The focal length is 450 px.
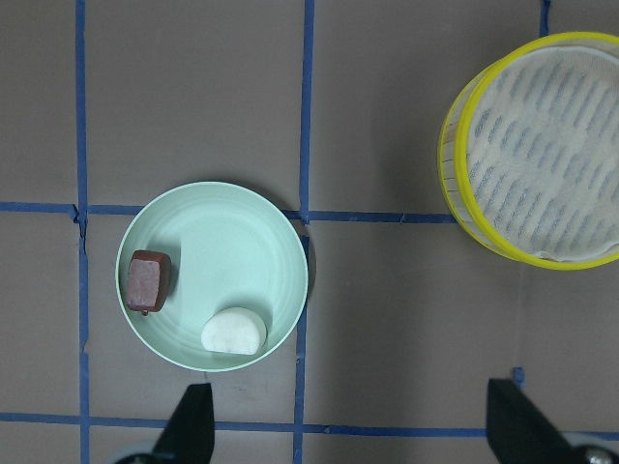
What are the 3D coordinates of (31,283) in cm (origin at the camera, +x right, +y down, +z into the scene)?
(-32.5, 6.0, 51.2)

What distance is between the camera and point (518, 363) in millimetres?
518

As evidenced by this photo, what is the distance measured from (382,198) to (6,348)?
1.530ft

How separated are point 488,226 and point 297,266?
0.650ft

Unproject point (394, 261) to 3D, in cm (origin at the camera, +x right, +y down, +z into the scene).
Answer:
(8.5, 3.4, 50.3)

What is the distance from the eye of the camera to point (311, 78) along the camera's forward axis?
0.477m

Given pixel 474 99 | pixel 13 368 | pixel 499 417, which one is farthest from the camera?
pixel 13 368

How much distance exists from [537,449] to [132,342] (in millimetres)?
492

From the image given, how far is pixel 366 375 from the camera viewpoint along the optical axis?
1.710ft

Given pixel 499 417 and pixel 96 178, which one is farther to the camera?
pixel 96 178

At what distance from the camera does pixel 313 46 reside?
0.473 meters

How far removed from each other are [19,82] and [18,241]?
173 millimetres

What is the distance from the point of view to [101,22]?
1.547 ft

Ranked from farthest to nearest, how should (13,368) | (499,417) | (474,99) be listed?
(13,368) → (474,99) → (499,417)

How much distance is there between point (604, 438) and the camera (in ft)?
1.733

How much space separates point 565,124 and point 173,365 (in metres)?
0.495

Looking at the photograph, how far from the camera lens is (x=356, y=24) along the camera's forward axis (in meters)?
0.469

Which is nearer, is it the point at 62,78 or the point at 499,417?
the point at 499,417

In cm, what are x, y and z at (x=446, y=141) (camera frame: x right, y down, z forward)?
(12.2, -8.5, 42.9)

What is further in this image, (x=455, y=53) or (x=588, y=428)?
(x=588, y=428)

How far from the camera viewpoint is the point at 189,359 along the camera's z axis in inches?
19.20

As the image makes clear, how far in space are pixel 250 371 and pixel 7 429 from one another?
0.983 ft

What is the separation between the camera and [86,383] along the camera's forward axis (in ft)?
1.729
